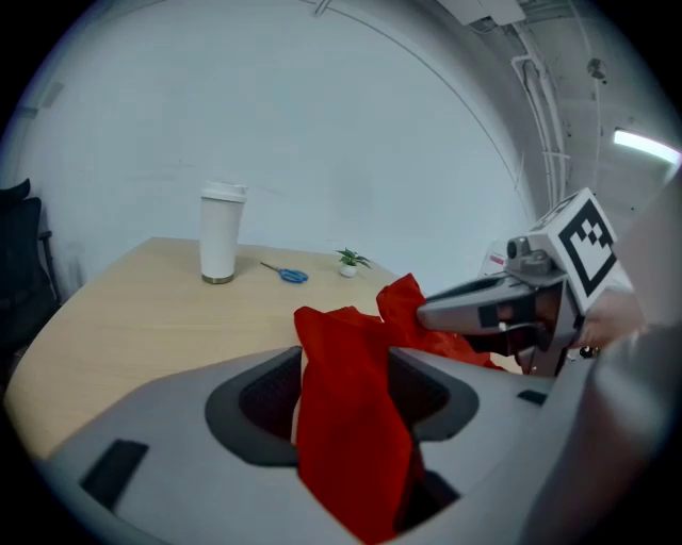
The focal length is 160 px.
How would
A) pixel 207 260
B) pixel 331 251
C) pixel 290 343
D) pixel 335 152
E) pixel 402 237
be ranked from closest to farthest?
1. pixel 290 343
2. pixel 207 260
3. pixel 335 152
4. pixel 331 251
5. pixel 402 237

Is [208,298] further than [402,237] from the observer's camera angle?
No

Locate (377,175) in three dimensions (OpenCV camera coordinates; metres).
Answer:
(0.170, -0.490, 0.730)

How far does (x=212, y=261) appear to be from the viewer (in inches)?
10.06

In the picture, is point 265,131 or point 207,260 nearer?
point 207,260

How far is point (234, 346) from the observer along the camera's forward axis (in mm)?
174

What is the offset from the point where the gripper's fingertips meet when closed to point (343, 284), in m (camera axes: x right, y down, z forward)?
(-0.009, -0.016, 0.364)

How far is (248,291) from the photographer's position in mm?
298

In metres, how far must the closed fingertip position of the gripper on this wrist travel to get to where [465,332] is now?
0.094

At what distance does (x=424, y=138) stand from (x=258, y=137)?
2.894 feet

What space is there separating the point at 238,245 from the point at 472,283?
2.136 feet

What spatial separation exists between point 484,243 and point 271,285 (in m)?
1.995

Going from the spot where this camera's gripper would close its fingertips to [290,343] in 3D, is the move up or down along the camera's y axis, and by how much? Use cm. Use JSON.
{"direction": "down", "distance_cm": 5.0}

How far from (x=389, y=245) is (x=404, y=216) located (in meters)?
0.194

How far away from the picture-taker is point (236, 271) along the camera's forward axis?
0.350 meters

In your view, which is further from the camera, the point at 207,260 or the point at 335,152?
the point at 335,152

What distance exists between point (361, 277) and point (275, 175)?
546 mm

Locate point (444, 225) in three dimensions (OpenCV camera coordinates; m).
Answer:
(0.742, -0.346, 1.048)

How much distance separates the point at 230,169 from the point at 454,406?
2.674 feet

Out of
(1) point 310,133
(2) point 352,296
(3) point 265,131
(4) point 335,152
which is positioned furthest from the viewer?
(4) point 335,152

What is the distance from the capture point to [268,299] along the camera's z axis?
293 millimetres

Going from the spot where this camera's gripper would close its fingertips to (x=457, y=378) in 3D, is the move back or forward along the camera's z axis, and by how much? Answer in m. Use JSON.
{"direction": "back", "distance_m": 0.051}

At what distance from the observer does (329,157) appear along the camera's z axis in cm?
62.1

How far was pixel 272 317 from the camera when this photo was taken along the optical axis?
0.828 ft

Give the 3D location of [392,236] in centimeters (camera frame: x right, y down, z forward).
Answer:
(28.6, -20.8, 91.3)

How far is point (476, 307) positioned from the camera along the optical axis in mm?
100

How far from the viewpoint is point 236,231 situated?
276mm
